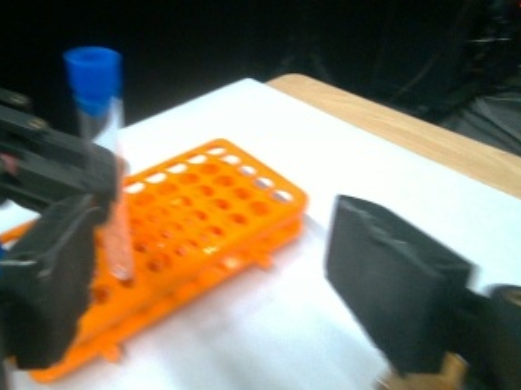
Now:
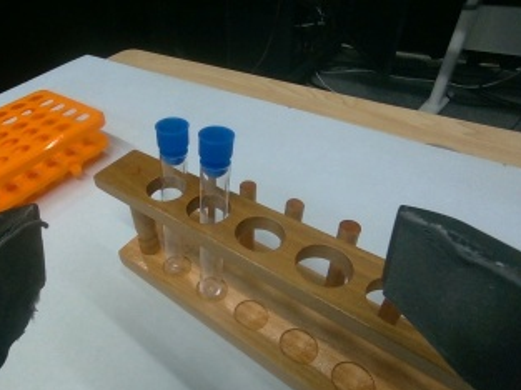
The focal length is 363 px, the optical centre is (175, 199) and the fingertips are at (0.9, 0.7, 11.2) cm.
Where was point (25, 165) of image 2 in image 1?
[218, 256]
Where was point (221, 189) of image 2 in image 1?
out of view
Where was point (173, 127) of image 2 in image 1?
out of view
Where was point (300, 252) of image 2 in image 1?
out of view
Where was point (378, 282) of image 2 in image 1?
out of view
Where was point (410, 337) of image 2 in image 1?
out of view
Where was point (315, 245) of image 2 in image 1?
out of view
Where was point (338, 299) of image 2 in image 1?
out of view
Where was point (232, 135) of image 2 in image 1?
out of view
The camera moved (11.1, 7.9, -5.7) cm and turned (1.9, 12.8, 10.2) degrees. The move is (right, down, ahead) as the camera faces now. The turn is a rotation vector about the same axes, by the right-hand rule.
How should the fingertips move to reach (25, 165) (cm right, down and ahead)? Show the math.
Match in image 1: (218, 256)
Lens distortion: small
With the camera's turn undone = (218, 256) rotated by (-1.9, -12.8, -10.2) degrees = (148, 267)
Shift in x = 148 - 25 = 123 px
Pixels from centre = 148 - 175 = -27 px
Depth = (focal length * move right - pixels from centre * move ahead) / shift = (363 * 11.1 - (-27) * (-5.7)) / 123 = (4029.3 - 153.9) / 123 = 3875.4 / 123 = 31.5 cm
Right of the camera = (x - centre x) * depth / focal length = (25 - 175) * 31.5 / 363 = -13.0 cm
Down from the camera = (y - centre y) * depth / focal length = (165 - 199) * 31.5 / 363 = -3.0 cm
Offset = (right, down, depth) - fingertips = (-13.0, -3.0, 31.5) - (0.9, 0.7, 11.2) = (-13.9, -3.7, 20.3) cm
Would closing now pinch that exact spot? no
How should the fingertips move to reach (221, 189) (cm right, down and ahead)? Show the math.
Match in image 1: out of view, so can't triangulate
Depth ≈ 17.4 cm
Right of the camera = (x - centre x) * depth / focal length = (221 - 175) * 17.4 / 363 = 2.2 cm
Down from the camera = (y - centre y) * depth / focal length = (189 - 199) * 17.4 / 363 = -0.5 cm
Offset = (right, down, depth) - fingertips = (2.2, -0.5, 17.4) - (0.9, 0.7, 11.2) = (1.3, -1.2, 6.2) cm
Would closing now pinch that exact spot? no
